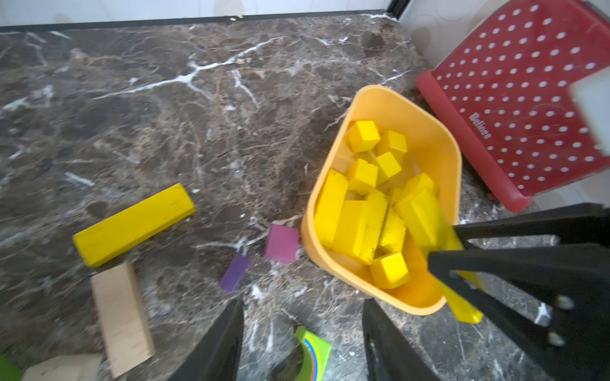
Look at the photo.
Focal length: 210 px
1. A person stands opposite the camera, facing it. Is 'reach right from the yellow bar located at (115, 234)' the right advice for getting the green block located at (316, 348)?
no
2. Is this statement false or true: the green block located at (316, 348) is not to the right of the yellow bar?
false
